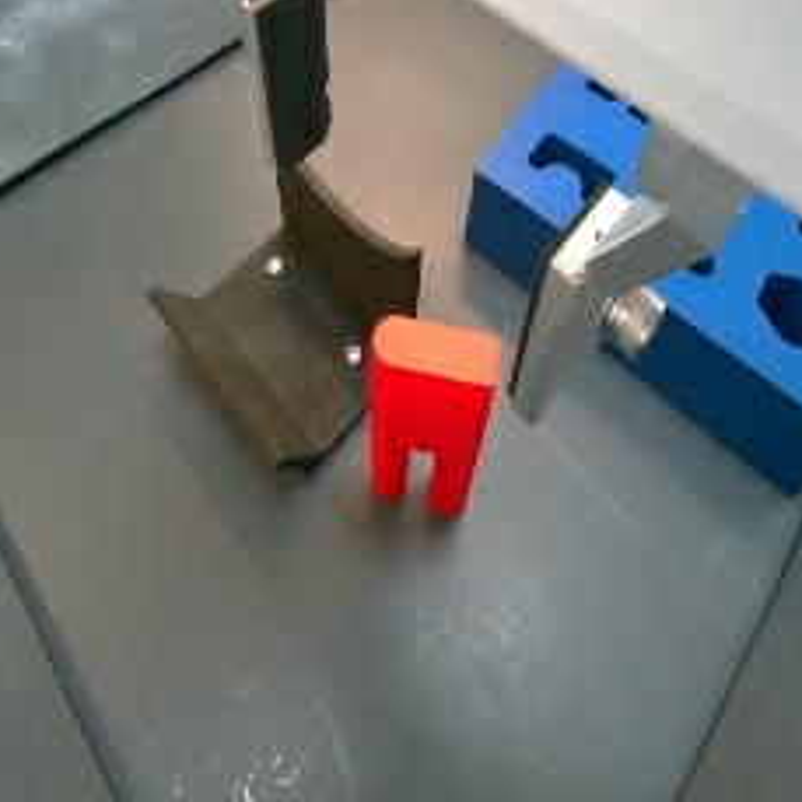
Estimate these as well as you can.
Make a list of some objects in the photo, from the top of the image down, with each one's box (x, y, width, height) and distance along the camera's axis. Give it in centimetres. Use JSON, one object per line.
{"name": "black metal bracket", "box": [151, 168, 269, 301], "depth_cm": 33.9}
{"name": "red plastic block", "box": [371, 315, 130, 203], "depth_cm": 22.4}

